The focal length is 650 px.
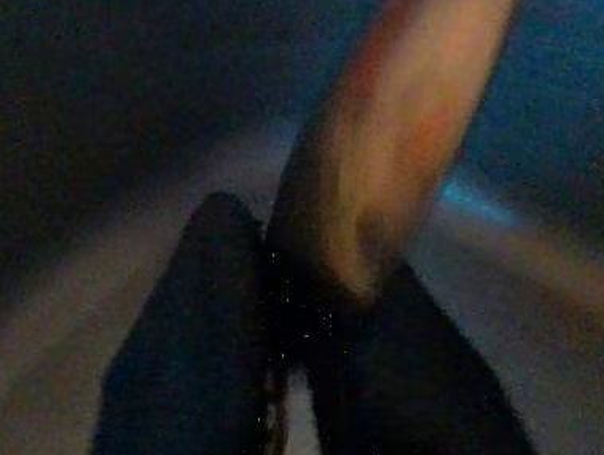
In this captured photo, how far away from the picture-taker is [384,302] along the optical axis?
0.068 metres

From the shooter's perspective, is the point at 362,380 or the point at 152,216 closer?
the point at 362,380

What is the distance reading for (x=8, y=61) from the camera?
0.794 ft

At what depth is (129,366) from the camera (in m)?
0.064

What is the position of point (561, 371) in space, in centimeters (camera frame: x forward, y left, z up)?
(32.5, -12.1, -6.7)

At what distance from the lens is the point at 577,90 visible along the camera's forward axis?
0.310m

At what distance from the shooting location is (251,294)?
2.76 inches

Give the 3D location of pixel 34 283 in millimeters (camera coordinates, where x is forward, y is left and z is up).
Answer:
(299, 129, -27)

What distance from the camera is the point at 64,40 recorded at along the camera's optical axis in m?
0.261

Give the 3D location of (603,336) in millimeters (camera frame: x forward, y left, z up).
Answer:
(337, -146, -52)

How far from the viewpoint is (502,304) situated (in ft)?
1.134

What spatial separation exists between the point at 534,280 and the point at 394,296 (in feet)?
1.001

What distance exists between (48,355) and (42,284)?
3.3 centimetres

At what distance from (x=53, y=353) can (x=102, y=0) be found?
0.549 feet

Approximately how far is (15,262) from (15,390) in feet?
0.191

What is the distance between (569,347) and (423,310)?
29.3 centimetres

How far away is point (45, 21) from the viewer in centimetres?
24.9

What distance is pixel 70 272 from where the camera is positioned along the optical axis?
0.314m

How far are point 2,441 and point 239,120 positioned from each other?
202mm
